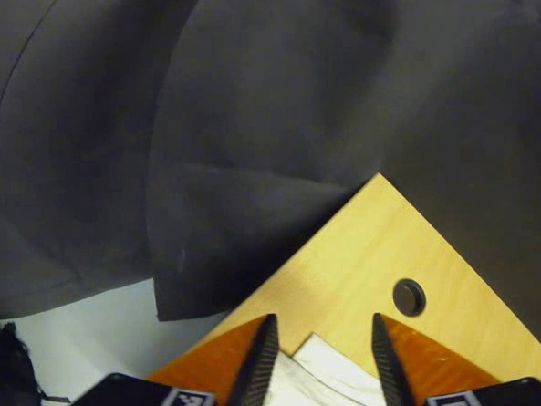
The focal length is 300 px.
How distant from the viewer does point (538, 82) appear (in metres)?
0.18

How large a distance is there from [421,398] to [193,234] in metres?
0.48

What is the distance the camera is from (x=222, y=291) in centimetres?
69.0

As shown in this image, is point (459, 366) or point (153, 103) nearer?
point (459, 366)

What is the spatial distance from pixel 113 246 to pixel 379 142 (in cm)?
58.3

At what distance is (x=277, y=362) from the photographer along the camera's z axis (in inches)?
9.54

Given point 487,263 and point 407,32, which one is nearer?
point 407,32

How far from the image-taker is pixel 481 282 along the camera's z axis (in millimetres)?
380

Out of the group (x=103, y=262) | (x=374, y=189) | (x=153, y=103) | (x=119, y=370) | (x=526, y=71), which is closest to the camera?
(x=526, y=71)

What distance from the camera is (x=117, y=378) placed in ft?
0.24

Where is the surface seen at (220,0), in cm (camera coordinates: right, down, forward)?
(-6.1, -21.7, 21.3)

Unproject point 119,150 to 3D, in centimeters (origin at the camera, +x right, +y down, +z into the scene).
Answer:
(-21.2, -8.1, 35.9)

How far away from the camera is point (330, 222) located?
37.1 centimetres

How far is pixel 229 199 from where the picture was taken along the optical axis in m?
0.45

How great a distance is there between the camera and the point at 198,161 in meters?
0.39

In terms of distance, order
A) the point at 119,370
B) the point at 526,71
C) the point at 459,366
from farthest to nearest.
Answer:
the point at 119,370, the point at 526,71, the point at 459,366

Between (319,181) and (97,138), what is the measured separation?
33.5 centimetres

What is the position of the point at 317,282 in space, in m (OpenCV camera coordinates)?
(0.051, 0.101, 0.313)

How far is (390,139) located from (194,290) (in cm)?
58.5

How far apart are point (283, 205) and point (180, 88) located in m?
0.27

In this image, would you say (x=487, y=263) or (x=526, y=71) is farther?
(x=487, y=263)

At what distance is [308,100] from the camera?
33.3cm

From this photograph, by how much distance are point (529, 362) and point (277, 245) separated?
0.58m
